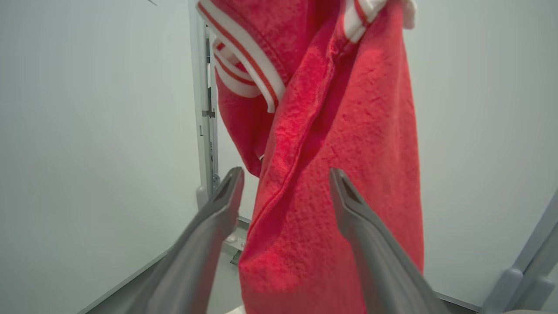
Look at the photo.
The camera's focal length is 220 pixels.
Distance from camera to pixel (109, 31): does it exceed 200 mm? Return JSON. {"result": true}
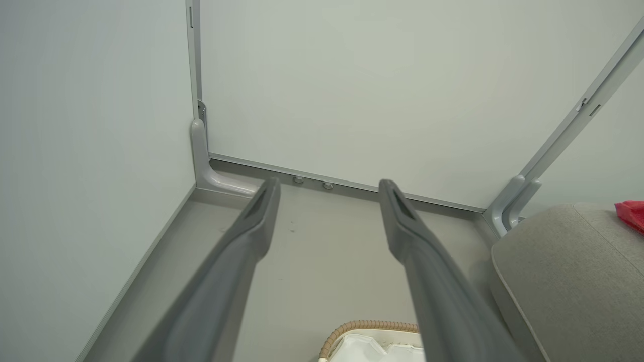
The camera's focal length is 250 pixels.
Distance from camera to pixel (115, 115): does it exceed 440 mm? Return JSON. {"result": false}
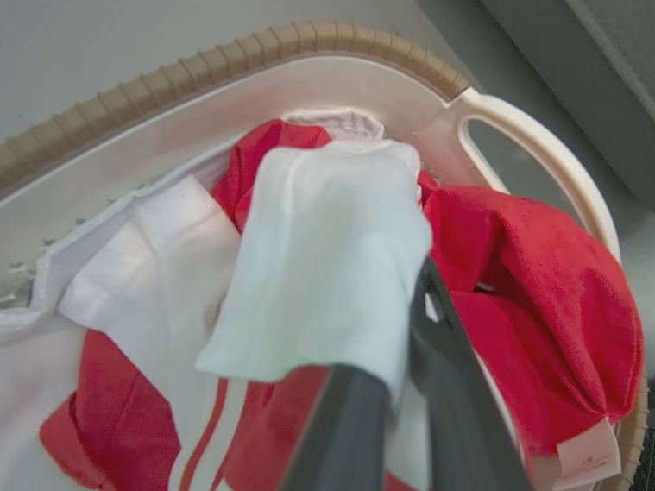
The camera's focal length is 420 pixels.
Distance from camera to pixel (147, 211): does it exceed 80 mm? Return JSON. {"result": true}
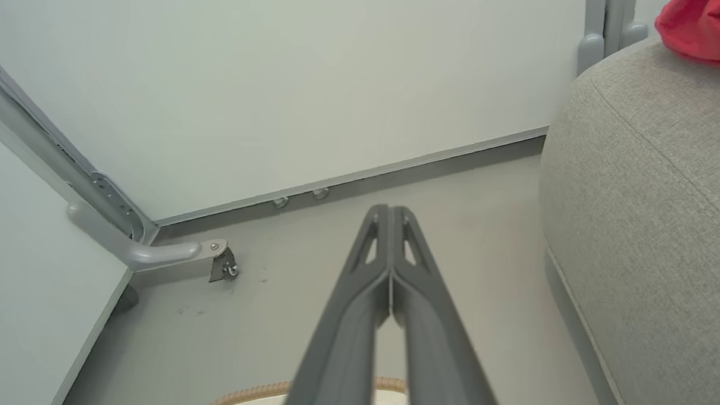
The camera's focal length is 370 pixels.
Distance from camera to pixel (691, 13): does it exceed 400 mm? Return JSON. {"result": false}
